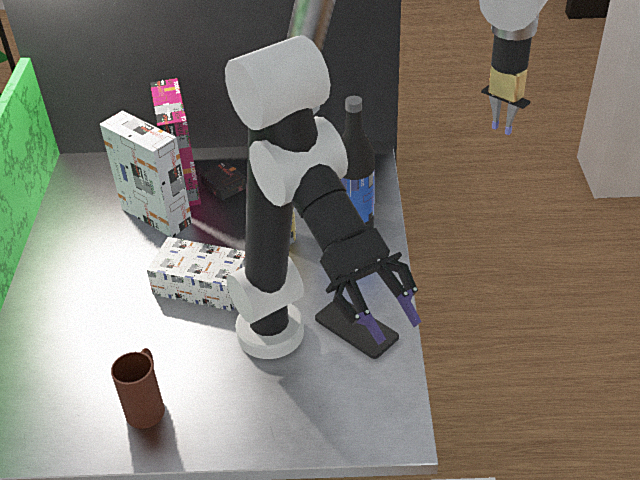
Query: Is the distance from the camera to the phone near (356, 331) greater than the distance to point (603, 208)?
Result: No
Query: Is the distance from the camera to point (339, 322) greater than the distance to the box near (224, 180)?
Result: No
Query: Is the distance from the camera to point (0, 134) greater than the distance to point (525, 52)?
Result: Yes
